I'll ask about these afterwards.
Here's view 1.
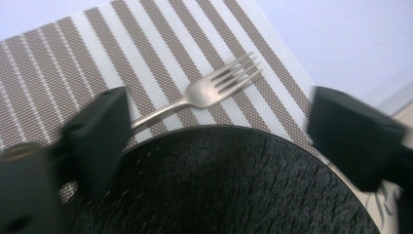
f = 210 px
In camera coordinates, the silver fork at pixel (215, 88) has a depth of 0.168 metres.
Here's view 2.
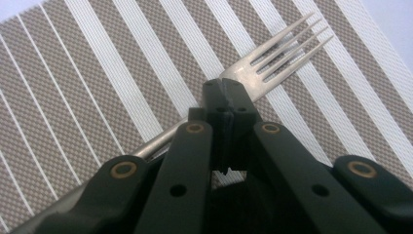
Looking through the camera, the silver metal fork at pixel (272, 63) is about 0.119 metres away.
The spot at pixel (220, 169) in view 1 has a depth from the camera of 0.133 metres.
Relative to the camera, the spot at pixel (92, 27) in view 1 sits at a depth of 0.170 metres.
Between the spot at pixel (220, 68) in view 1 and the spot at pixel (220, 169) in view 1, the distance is 0.084 metres.
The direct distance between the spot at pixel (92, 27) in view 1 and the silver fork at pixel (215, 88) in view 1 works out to 0.111 metres.
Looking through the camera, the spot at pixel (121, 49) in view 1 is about 0.168 metres away.
